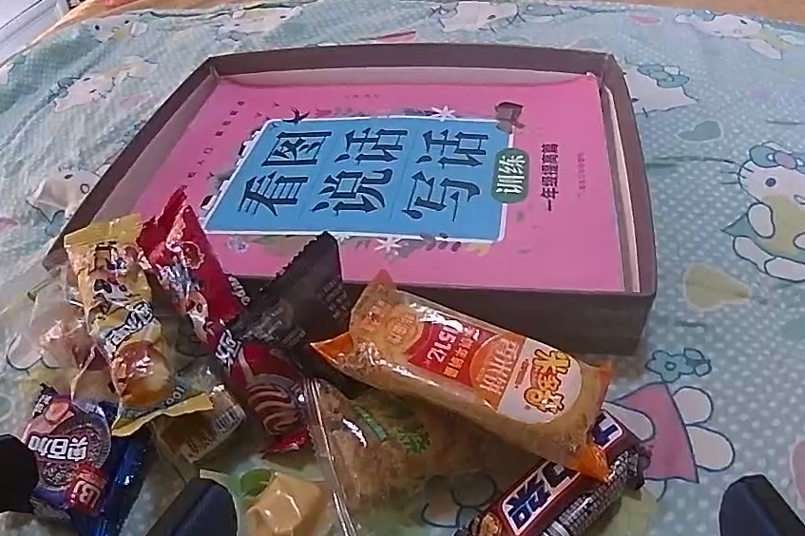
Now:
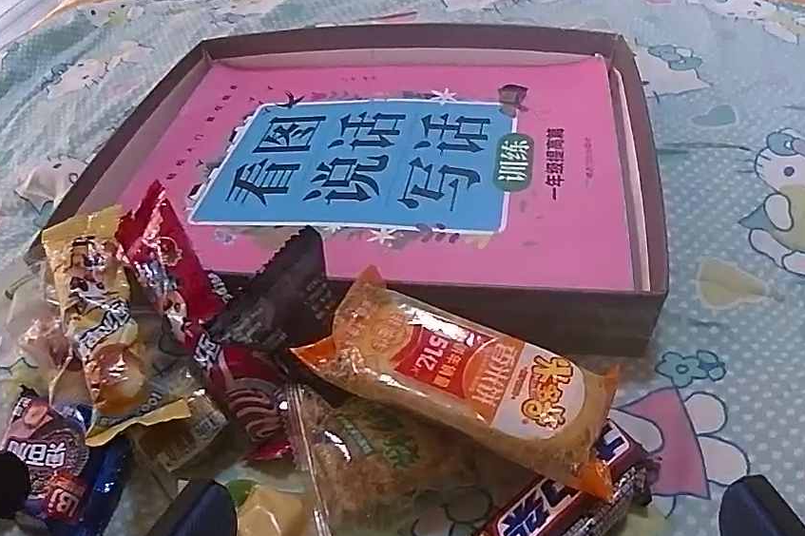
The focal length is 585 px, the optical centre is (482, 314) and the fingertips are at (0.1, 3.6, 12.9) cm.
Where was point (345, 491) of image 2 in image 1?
[361, 476]
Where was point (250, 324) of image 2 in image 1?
[271, 322]
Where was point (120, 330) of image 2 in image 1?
[144, 328]
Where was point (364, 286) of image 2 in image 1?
[377, 287]
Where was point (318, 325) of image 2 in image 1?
[335, 323]
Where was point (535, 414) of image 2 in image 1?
[537, 401]
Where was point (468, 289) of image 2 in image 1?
[470, 291]
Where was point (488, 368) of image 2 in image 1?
[493, 360]
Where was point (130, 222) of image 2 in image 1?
[152, 228]
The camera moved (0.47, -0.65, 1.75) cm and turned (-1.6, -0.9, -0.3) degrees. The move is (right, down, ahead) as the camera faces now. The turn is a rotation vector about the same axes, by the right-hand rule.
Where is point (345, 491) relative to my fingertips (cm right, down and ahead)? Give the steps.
Match in image 1: (361, 476)
Lens distortion: small
Without the rotation = (361, 476) rotated by (1.6, 0.9, 0.3) degrees = (371, 457)
Disparity in y = 457 - 491 = -34 px
Pixels from centre = 457 - 314 = 143 px
Depth = (focal length * move down - pixels from centre * move ahead) / disparity = (585 * (-0.65) - 143 * 1.75) / (-34) = (-380.25 - 250.25) / (-34) = -630.5 / (-34) = 18.5 cm
Right of the camera ≈ -4.6 cm
Down from the camera ≈ 5.9 cm
Offset = (right, down, depth) - fingertips = (-4.6, 5.9, 18.5) - (0.1, 3.6, 12.9) = (-4.7, 2.3, 5.6) cm
Between the fingers? no
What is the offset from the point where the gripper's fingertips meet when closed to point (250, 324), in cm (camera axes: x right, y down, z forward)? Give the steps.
Match in image 1: (271, 322)
Lens distortion: too large to triangulate
Depth ≈ 18.7 cm
Right of the camera ≈ -7.8 cm
Down from the camera ≈ 0.4 cm
Offset = (right, down, depth) - fingertips = (-7.8, 0.4, 18.7) - (0.1, 3.6, 12.9) = (-7.9, -3.2, 5.8) cm
Between the fingers? no
